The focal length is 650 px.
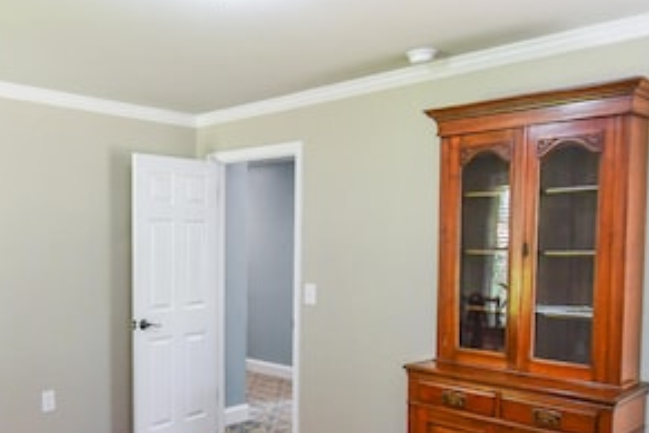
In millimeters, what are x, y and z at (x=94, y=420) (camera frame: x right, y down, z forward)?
(-1539, 1364, 4093)

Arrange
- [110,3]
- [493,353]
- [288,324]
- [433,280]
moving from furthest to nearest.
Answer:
[288,324]
[433,280]
[493,353]
[110,3]

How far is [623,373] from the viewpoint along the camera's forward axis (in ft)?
9.11

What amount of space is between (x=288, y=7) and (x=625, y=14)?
4.65 ft

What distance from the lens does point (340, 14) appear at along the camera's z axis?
2765 millimetres

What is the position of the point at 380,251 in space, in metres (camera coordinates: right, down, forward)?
(0.29, 0.21, 3.81)

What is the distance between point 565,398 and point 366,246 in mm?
1455

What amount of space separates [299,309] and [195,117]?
5.45 ft

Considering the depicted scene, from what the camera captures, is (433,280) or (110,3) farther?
(433,280)

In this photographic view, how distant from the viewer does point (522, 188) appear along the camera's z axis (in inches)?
118

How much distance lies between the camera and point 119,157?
14.0ft

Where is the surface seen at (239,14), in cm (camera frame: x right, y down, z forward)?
(-36, -82, 271)

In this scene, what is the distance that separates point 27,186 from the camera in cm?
377

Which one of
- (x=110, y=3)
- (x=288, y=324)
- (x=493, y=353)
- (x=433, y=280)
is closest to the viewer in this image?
(x=110, y=3)

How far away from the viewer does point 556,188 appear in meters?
2.96

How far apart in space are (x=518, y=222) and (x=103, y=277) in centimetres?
262

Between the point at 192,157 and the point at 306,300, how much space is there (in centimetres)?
146

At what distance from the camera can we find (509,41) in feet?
10.8

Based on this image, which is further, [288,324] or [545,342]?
[288,324]

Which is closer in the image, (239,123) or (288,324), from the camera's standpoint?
(239,123)

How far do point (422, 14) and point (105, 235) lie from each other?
2497 millimetres

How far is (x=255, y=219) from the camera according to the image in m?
7.17

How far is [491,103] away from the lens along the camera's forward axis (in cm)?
302
